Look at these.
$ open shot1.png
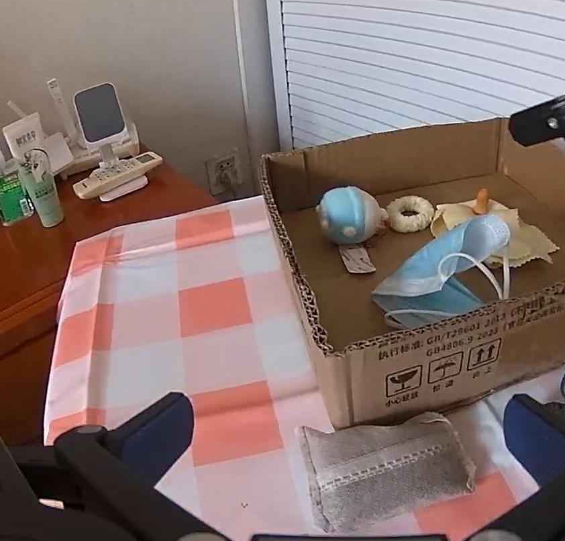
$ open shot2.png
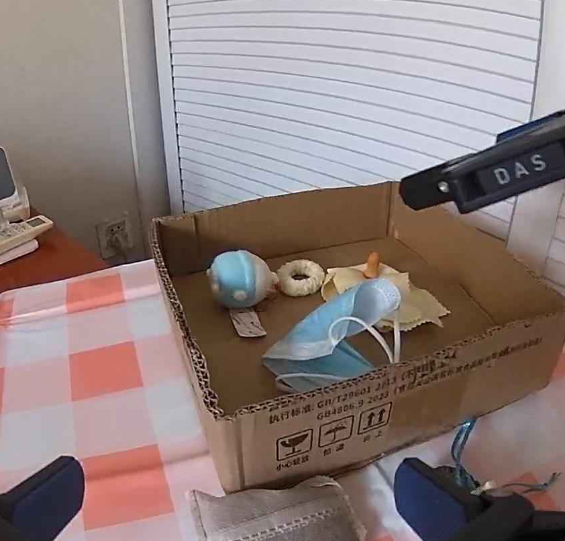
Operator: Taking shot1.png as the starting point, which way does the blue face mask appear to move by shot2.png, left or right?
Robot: left
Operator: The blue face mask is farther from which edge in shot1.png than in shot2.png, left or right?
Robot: left
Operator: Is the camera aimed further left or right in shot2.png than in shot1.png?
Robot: right
